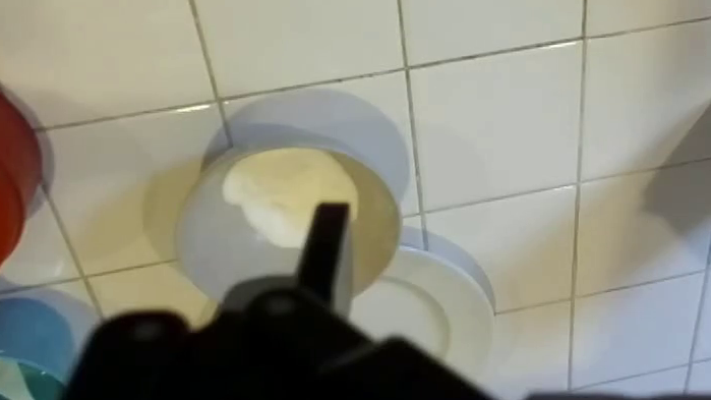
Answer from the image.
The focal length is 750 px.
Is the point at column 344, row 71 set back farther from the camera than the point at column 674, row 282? Nope.
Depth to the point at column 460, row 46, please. 42.9 centimeters.
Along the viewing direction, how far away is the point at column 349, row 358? 9.8 centimeters.
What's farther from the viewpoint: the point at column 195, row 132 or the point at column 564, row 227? The point at column 564, row 227.
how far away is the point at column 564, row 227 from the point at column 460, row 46 17.1 centimeters.
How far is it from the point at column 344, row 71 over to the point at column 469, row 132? 9.2 centimeters.
